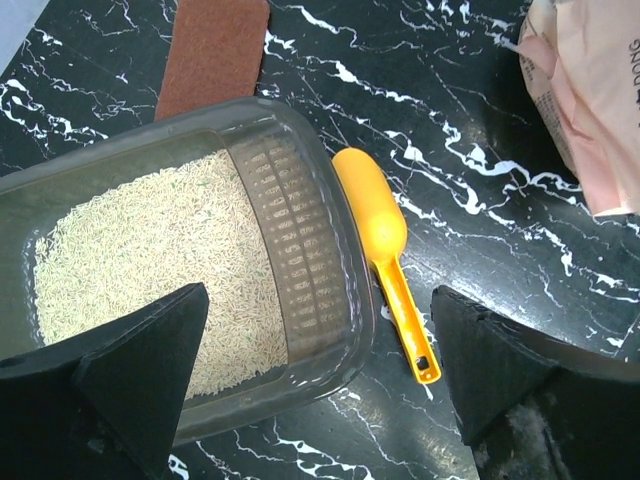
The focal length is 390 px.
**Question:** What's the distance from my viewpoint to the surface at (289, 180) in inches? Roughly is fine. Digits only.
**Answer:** 12

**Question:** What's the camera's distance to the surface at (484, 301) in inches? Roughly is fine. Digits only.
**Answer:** 15

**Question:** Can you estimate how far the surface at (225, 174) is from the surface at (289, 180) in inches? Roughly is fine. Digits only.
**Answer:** 4

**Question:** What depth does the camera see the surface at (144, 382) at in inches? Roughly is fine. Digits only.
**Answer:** 4

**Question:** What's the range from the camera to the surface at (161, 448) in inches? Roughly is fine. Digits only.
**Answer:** 4

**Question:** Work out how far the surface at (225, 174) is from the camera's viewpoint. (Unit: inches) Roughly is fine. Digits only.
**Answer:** 15

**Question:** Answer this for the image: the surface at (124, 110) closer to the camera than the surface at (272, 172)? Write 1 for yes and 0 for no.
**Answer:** 0

